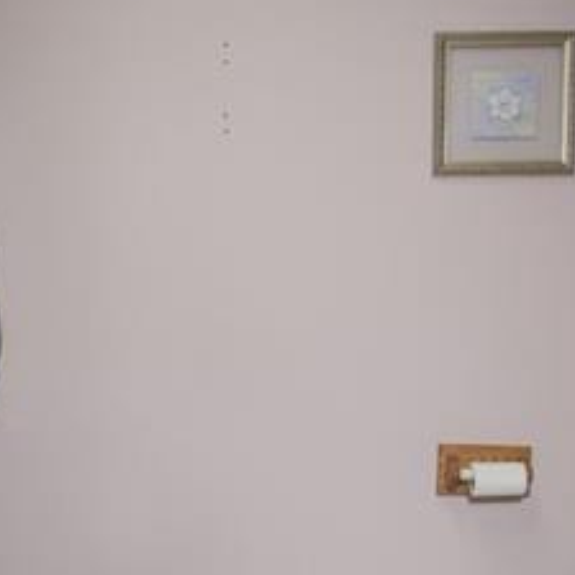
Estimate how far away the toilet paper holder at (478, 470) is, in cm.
266.2
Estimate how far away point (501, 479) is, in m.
2.60
